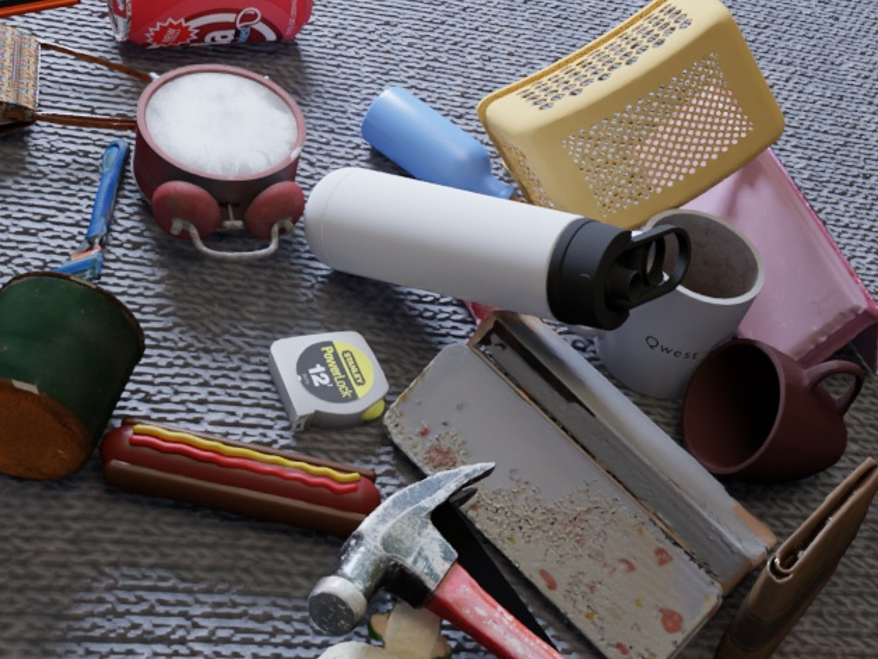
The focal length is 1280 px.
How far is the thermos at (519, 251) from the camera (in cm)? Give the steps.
Edges: (302, 214), (680, 282)
Actual size parallel to the image plane ≈ 24.0 cm
Size in pixels = √((680 - 302)² + (282 - 214)²) = 384 px
Distance = focal length × actual size / size in pixels = 1280 × 24.0 / 384 = 80.0 cm
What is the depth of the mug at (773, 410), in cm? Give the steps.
Edges: (682, 399), (856, 398)
Actual size parallel to the image plane ≈ 10.9 cm
Size in pixels = √((856 - 682)² + (399 - 398)²) = 174 px
Distance = focal length × actual size / size in pixels = 1280 × 10.9 / 174 = 80.2 cm
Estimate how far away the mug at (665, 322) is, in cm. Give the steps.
Edges: (728, 225), (622, 385)
Actual size parallel to the image plane ≈ 12.6 cm
Size in pixels = √((728 - 622)² + (385 - 225)²) = 192 px
Distance = focal length × actual size / size in pixels = 1280 × 12.6 / 192 = 84.0 cm
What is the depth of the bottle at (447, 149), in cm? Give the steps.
Edges: (373, 99), (509, 198)
Actual size parallel to the image plane ≈ 12.1 cm
Size in pixels = √((509 - 373)² + (198 - 99)²) = 168 px
Distance = focal length × actual size / size in pixels = 1280 × 12.1 / 168 = 92.2 cm
